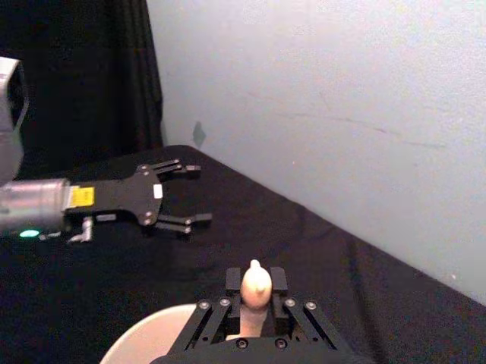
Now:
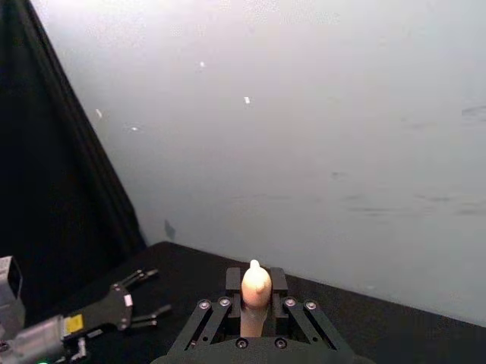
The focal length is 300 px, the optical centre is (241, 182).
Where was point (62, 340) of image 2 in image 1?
[63, 212]
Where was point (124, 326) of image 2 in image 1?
[147, 221]
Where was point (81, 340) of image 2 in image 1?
[88, 219]
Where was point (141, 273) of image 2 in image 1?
[179, 164]
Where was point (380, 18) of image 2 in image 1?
out of view
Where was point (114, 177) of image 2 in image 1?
[152, 53]
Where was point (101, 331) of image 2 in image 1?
[115, 218]
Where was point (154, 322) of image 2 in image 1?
[187, 230]
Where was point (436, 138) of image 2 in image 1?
out of view
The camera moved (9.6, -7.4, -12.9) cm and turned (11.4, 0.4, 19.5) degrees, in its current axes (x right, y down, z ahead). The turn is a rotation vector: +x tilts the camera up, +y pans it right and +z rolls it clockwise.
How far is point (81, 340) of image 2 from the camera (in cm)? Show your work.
In image 1: (88, 219)
Lens distortion: small
Without the rotation = (88, 219) rotated by (-11.4, -0.4, -19.5) degrees = (109, 335)
Shift in x = 109 - 81 = 28 px
Pixels from centre = 109 - 241 = -132 px
Depth = (focal length * move right - pixels from centre * move ahead) / shift = (300 * 9.6 - (-132) * (-12.9)) / 28 = (2880 - 1702.8) / 28 = 1177.2 / 28 = 42.0 cm
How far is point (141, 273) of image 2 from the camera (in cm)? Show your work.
In image 1: (179, 164)
Lens distortion: small
Without the rotation = (179, 164) rotated by (-11.4, -0.4, -19.5) degrees = (184, 245)
Shift in x = 184 - 141 = 43 px
Pixels from centre = 184 - 241 = -57 px
Depth = (focal length * move right - pixels from centre * move ahead) / shift = (300 * 9.6 - (-57) * (-12.9)) / 43 = (2880 - 735.3) / 43 = 2144.7 / 43 = 49.9 cm
